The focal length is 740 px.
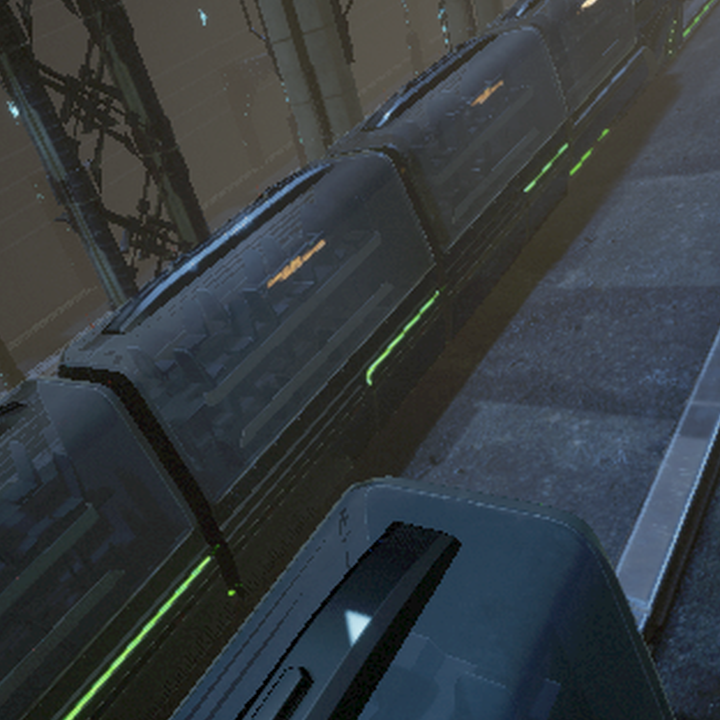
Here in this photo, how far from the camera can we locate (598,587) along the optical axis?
5984 mm

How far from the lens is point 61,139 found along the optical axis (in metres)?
13.7

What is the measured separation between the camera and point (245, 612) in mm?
13600

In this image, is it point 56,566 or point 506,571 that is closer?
point 506,571

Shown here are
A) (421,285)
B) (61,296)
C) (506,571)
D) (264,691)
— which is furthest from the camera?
(61,296)

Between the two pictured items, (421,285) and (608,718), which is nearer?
(608,718)

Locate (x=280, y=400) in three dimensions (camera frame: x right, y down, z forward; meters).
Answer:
(-1.48, 0.74, 12.95)

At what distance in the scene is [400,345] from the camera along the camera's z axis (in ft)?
51.8

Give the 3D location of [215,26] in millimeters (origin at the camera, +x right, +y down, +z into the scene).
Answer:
(-7056, -15703, 35147)

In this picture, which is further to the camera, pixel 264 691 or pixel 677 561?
pixel 677 561

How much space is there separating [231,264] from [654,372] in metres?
15.0

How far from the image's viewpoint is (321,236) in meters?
13.6

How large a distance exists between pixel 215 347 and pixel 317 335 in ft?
10.1

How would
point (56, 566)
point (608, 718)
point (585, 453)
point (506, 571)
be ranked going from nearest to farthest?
point (506, 571) → point (608, 718) → point (56, 566) → point (585, 453)

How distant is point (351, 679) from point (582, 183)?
80.1 ft

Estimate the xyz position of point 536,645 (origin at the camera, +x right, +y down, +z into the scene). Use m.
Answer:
(1.49, 2.54, 6.80)

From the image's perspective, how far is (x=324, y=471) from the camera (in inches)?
551

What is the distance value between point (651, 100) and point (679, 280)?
48.0ft

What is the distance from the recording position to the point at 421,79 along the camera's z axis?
18257 mm

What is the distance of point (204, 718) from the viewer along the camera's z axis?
38.6 feet

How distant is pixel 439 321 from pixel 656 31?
17836 millimetres

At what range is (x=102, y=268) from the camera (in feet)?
50.3

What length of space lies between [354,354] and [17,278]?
18.4 m
